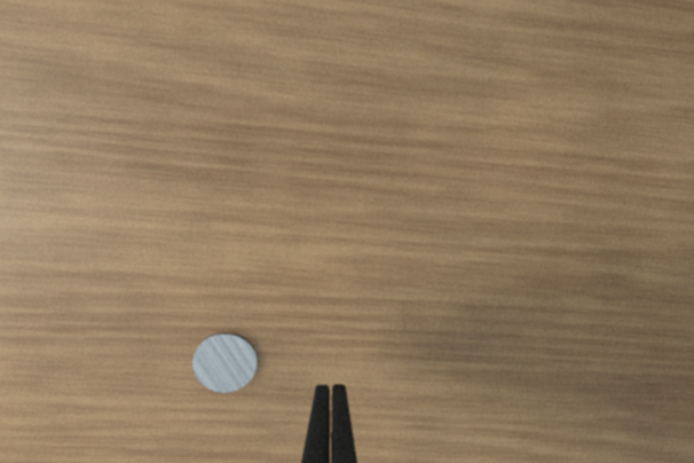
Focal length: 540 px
remaining fingertip advance to the coin: 29 millimetres
end effector centering move for point <281, 406>: Left: 18 millimetres, then down: 27 millimetres
remaining stroke from the gripper tips to point <281, 406>: 30 millimetres
